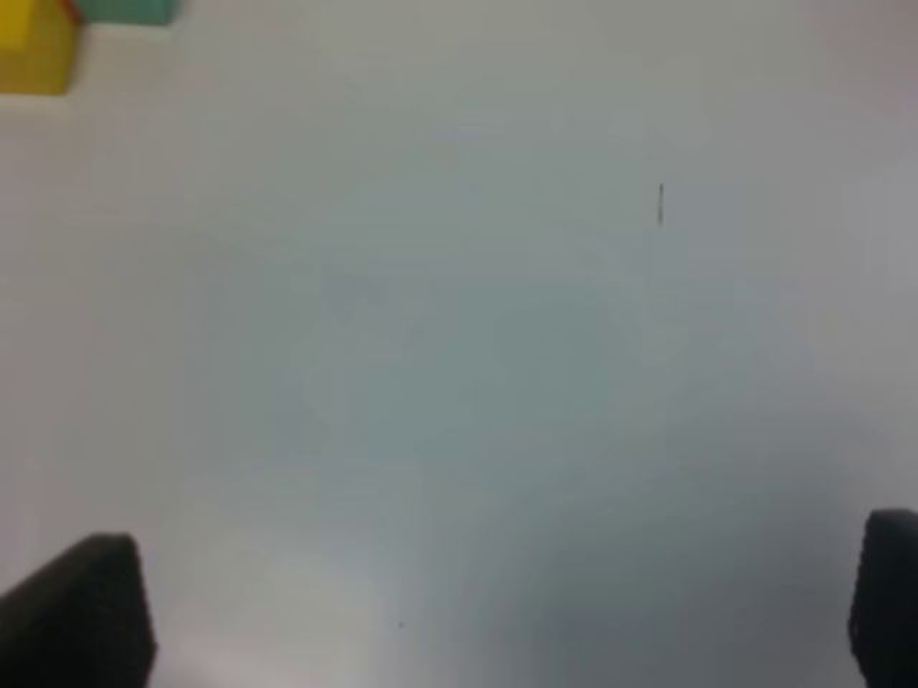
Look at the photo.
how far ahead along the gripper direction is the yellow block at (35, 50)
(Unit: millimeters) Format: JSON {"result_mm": 309}
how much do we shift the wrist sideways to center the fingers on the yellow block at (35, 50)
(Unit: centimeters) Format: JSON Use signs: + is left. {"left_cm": 17.8}
